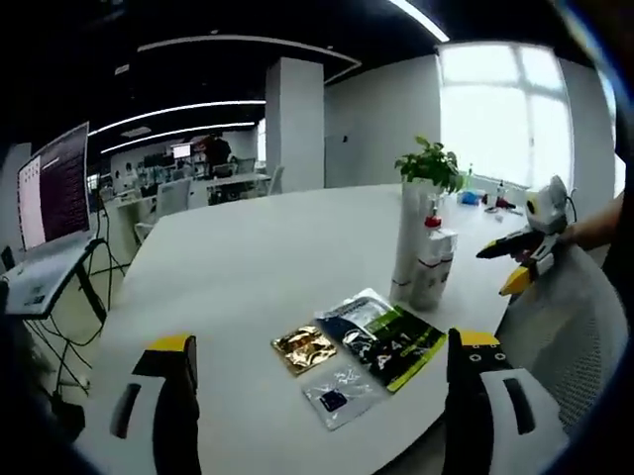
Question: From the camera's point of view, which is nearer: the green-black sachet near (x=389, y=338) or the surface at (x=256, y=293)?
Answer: the green-black sachet near (x=389, y=338)

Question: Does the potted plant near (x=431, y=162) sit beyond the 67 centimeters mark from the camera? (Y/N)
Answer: Y

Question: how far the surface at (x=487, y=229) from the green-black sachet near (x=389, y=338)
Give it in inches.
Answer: 28.7 inches

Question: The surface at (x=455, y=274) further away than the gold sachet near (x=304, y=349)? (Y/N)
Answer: Y

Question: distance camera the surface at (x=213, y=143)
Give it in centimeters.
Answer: 370.6 centimeters

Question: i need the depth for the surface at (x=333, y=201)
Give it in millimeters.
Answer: 1016 millimeters

